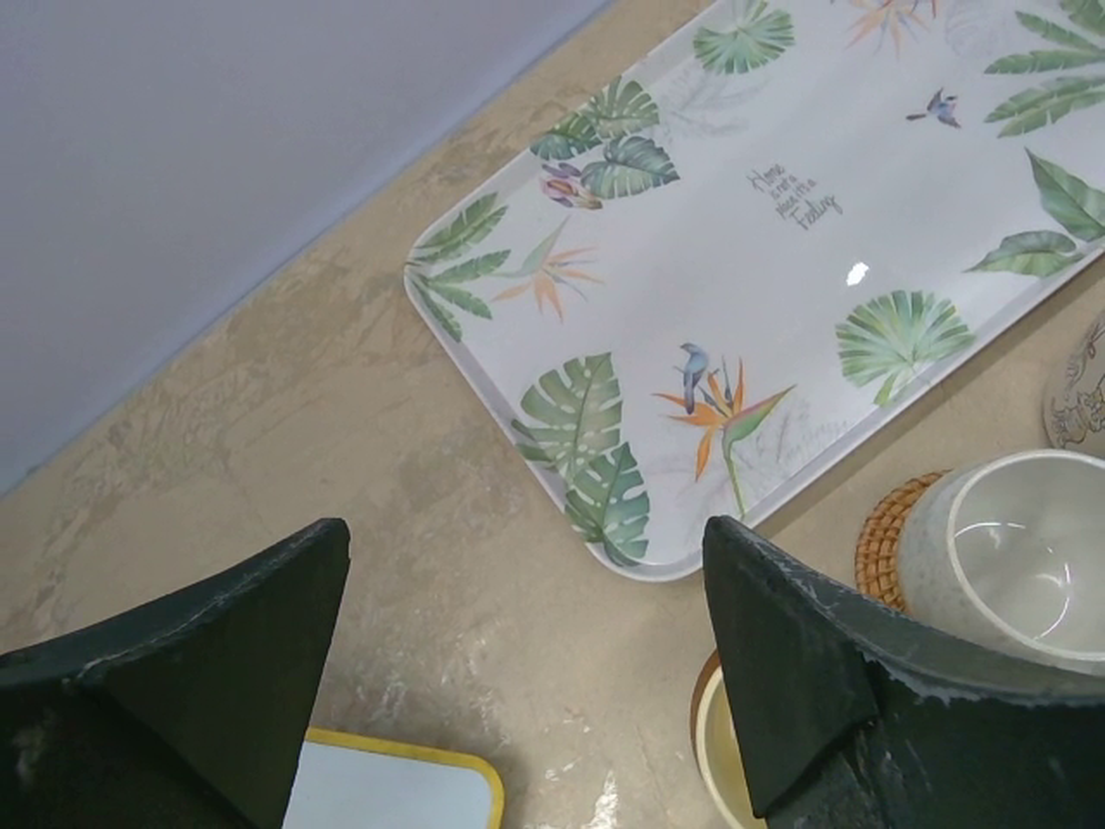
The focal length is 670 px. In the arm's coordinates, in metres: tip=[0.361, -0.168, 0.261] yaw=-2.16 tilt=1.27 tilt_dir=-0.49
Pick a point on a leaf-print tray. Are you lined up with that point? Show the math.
Leaf-print tray: at (791, 216)
Spot straight below the gripper: (679, 644)
Offset right in the picture ≈ 0.092 m
Offset up in the picture ≈ 0.249 m
Picture right, in the arm's axes = (cos(yaw), sin(yaw)) = (cos(-2.16), sin(-2.16)) = (-0.556, -0.831)
Picture up, in the arm's axes = (-sin(yaw), cos(yaw)) = (0.831, -0.556)
Move = offset right × picture right + offset up × picture up = 0.092 × (-0.556, -0.831) + 0.249 × (0.831, -0.556) = (0.156, -0.215) m
Goal = tip + move = (0.361, -0.168) + (0.156, -0.215) = (0.517, -0.383) m
Distance to move = √(0.156² + (-0.215)²) = 0.266 m
Lined up (within 0.02 m)? 0.266 ≥ 0.02, so no
